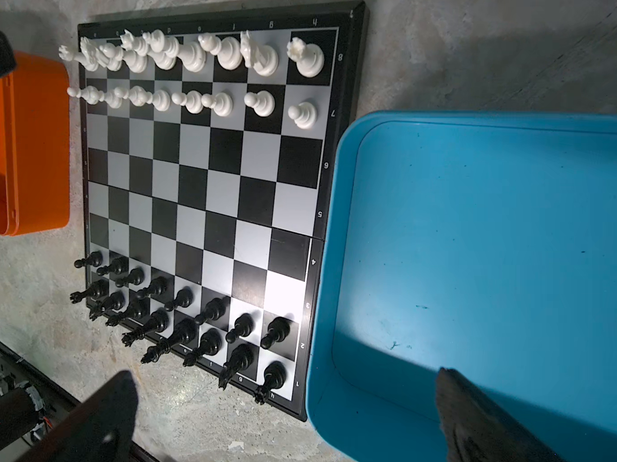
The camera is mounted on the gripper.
Relative to the gripper, how far over to the left or right is the blue tray at pixel (517, 253)? (Unit: cm)
13.6 centimeters to the right, roughly.

remaining fingertip advance to the blue tray at pixel (517, 253)? (Unit: cm)
Something like 8.4 centimeters.

